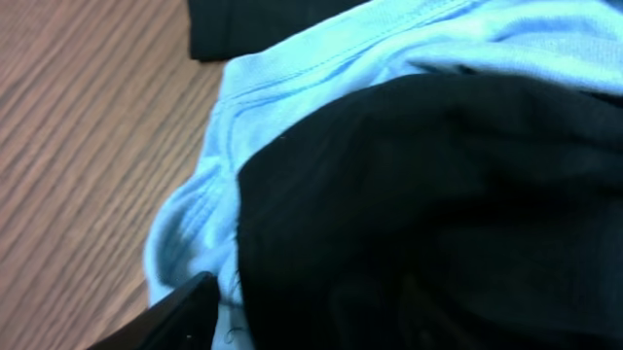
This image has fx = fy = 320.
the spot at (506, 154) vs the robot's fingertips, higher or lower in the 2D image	Higher.
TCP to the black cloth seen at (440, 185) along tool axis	1.0 inches.
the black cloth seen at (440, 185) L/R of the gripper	Right.
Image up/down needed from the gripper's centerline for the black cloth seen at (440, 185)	Up.
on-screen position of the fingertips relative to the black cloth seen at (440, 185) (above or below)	Below.
